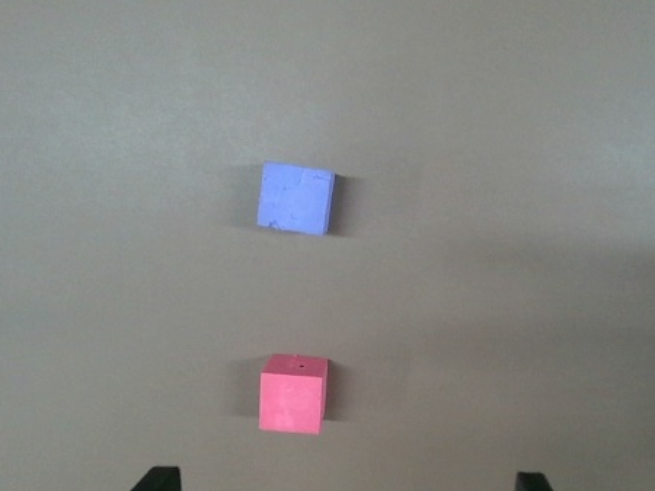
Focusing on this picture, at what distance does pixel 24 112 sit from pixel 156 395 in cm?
31.2

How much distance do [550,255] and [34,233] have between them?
1.740 feet

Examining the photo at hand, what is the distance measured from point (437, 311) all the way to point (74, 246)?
1.242 ft

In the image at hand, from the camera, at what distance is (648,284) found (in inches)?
22.03

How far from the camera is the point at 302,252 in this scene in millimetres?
586

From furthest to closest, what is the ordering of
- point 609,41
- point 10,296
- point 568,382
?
1. point 10,296
2. point 568,382
3. point 609,41

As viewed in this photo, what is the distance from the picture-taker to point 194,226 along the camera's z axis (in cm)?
59.3

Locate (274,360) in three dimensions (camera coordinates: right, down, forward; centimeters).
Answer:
(-5.4, 11.9, 58.1)

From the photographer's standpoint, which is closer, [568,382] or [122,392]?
[568,382]

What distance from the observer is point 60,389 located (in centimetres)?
62.3

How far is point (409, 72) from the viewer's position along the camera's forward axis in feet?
1.83

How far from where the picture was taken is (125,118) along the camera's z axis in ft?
1.93

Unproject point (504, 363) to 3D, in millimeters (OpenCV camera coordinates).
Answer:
(189, 126, 581)

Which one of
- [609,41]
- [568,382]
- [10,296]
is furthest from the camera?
[10,296]

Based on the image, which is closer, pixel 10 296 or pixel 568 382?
pixel 568 382

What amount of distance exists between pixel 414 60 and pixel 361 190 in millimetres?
135

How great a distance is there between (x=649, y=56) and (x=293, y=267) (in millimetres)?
412

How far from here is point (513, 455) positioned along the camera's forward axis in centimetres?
59.0

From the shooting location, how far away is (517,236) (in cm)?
56.6

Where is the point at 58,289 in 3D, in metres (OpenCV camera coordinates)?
(-0.277, 0.047, 0.611)

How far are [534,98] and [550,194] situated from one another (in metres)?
0.10

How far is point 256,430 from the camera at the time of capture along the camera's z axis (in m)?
0.61
